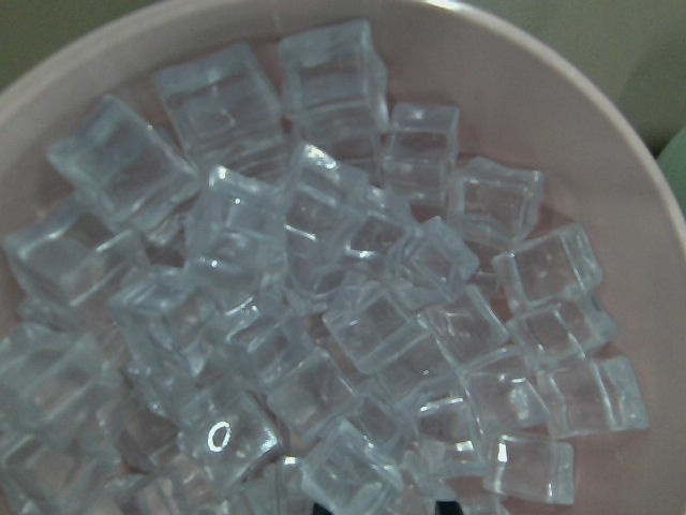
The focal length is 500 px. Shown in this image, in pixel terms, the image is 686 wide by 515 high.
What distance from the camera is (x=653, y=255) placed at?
147 millimetres

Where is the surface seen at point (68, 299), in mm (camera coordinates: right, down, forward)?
(-68, 11, 121)

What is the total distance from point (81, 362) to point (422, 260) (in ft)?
0.332

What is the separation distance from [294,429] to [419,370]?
1.77 inches

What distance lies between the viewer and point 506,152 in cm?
15.6

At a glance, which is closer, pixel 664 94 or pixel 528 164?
pixel 528 164

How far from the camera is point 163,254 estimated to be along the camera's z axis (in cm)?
13.4

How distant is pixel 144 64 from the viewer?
107 millimetres

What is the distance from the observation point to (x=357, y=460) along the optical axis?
15.5 cm

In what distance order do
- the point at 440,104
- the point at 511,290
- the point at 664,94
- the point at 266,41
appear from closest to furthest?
the point at 266,41
the point at 440,104
the point at 511,290
the point at 664,94

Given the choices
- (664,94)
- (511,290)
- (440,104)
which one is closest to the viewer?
(440,104)

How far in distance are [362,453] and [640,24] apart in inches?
9.61

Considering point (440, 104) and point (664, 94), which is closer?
point (440, 104)

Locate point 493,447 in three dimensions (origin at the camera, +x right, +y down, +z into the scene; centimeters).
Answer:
(5.1, 6.6, 17.0)

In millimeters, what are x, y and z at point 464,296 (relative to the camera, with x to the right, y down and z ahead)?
(40, 14, 165)

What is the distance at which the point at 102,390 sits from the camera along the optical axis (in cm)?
13.2

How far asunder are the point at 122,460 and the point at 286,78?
118 mm

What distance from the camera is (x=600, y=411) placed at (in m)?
0.161

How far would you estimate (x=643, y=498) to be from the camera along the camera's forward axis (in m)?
0.151

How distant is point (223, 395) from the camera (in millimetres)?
151

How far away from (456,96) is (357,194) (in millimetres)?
40

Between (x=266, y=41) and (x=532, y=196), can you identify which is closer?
(x=266, y=41)

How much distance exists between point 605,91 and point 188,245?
0.215 m
